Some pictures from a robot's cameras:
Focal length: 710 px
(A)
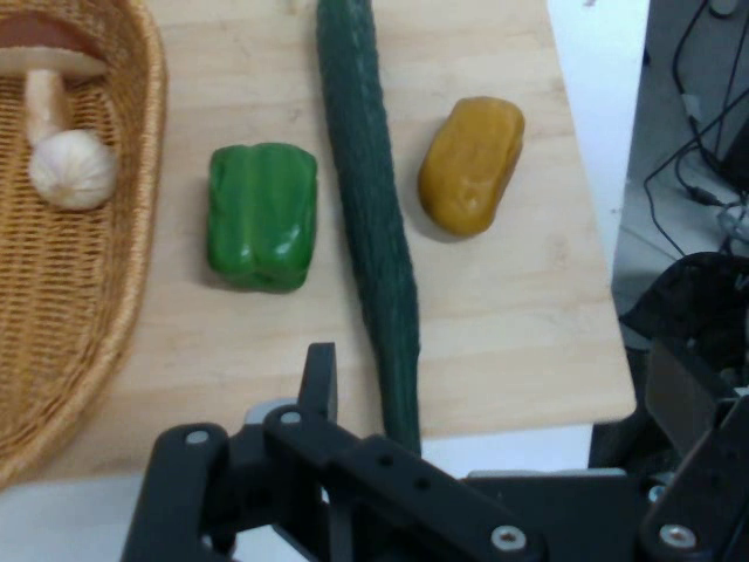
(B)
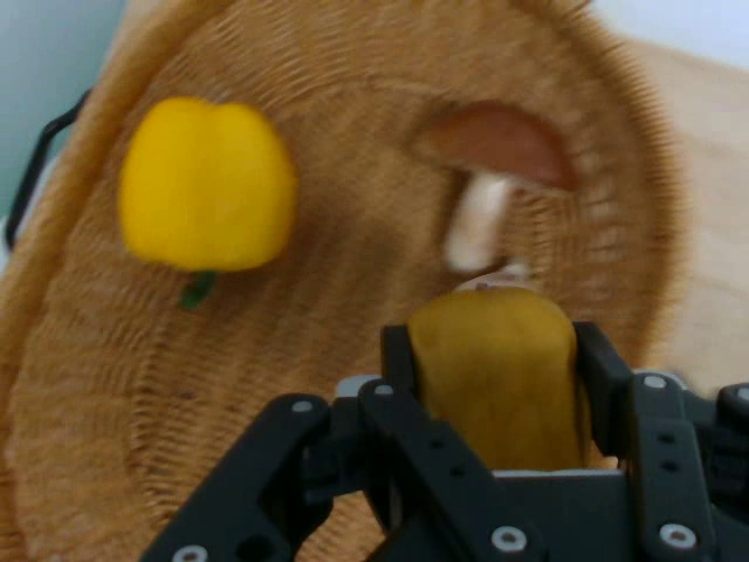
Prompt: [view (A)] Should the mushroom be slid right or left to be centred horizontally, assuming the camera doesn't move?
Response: Right.

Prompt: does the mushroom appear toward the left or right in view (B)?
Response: Right.

